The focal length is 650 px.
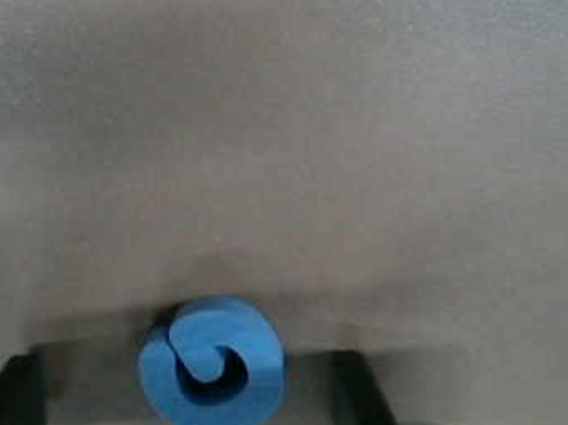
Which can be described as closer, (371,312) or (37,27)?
(37,27)

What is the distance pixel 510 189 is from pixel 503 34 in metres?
0.03

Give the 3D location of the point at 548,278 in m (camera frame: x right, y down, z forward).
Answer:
(0.058, 0.014, 0.150)

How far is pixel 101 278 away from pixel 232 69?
5.6 centimetres

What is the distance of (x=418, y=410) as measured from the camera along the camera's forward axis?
16.0 centimetres

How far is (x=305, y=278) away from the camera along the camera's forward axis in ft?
0.49

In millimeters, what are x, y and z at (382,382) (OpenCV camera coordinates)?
(22, 39, 157)

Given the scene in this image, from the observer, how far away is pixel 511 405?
0.525 feet

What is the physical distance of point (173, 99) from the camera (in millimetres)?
136

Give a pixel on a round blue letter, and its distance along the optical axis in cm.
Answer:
(210,365), 14.8 cm

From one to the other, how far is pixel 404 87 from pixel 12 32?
0.275 ft

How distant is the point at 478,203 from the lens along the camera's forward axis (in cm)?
14.5

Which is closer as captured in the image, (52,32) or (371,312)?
(52,32)

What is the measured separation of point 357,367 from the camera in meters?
0.15

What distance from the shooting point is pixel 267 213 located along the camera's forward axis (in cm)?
14.4

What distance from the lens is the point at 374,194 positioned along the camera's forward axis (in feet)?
0.47

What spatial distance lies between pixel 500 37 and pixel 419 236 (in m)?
0.04
